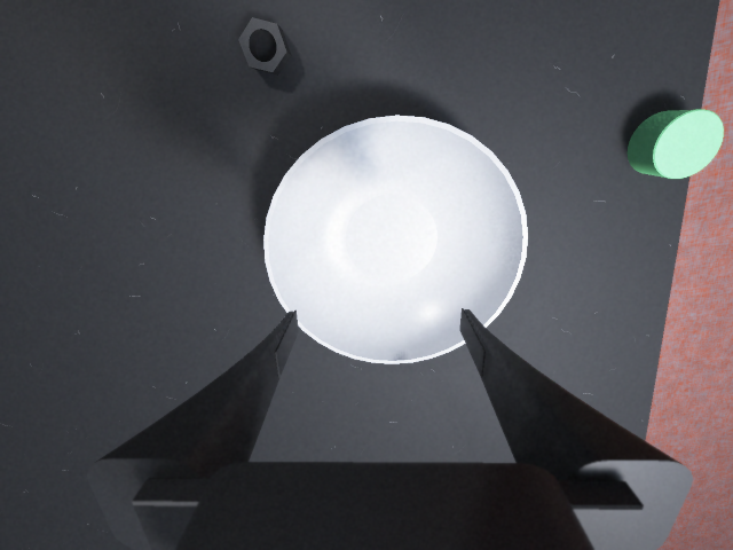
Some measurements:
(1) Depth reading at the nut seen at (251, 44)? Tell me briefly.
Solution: Maybe 20.7 centimetres.
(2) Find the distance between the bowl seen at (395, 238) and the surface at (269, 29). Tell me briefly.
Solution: 15.7 centimetres
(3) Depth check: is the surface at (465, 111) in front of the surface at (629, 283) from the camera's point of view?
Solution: Yes.
